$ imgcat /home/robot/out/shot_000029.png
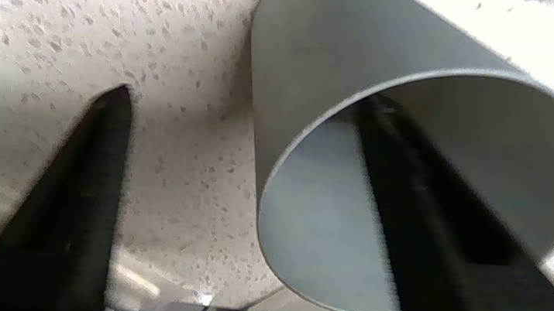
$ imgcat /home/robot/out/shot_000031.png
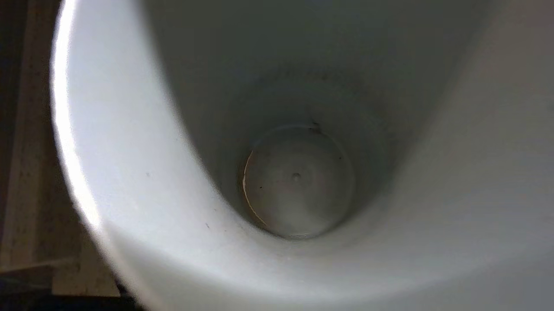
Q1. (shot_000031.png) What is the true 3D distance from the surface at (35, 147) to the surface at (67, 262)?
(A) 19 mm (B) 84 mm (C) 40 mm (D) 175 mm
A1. (B) 84 mm

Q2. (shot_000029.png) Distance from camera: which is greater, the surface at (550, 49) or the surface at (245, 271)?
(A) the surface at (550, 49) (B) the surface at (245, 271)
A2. (B) the surface at (245, 271)

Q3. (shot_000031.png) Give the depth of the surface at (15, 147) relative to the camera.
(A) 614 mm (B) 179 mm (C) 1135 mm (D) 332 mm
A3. (B) 179 mm

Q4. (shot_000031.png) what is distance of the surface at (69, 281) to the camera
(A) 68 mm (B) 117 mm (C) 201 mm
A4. (C) 201 mm

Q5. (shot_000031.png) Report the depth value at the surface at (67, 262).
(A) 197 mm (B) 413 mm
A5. (A) 197 mm

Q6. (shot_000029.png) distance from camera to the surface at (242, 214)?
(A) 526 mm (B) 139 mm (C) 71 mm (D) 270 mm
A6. (D) 270 mm

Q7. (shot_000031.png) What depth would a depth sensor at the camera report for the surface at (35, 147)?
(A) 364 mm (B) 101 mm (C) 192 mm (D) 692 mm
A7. (C) 192 mm

